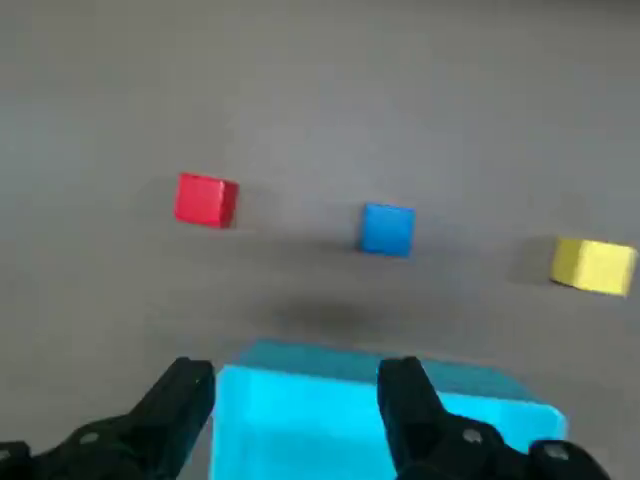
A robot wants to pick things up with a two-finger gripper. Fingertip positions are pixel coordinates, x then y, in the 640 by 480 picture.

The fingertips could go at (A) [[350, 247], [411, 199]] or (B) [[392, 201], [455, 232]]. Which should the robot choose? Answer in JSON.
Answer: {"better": "A", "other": "finger_hits_object"}

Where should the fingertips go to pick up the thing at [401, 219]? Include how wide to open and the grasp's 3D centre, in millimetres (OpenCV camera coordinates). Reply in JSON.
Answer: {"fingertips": [[352, 225], [417, 232]], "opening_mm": 70, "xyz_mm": [67, -16, 418]}

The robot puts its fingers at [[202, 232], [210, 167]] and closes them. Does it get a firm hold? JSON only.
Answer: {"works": true}

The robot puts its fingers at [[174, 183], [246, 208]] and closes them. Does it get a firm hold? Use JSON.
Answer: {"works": true}

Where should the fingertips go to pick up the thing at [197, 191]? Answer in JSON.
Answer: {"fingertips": [[205, 227], [213, 173]]}

